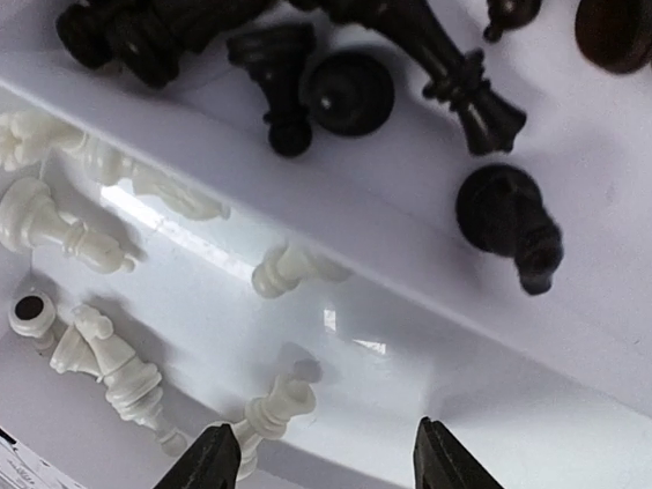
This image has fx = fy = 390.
> how far the point at (214, 432) from the point at (47, 214)
[centimeters] Digits only.
6.7
> depth from camera for the point at (214, 432)
[centimeters] Digits only.
8.6
> Give me the range from the camera to the point at (47, 214). [centimeters] Digits only.
8.0
> Quick check: how far is the point at (583, 304) from the point at (148, 266)? [centimeters] Digits only.
10.4
> How far is the point at (612, 230) to the point at (392, 356)? [centimeters] Digits only.
5.8
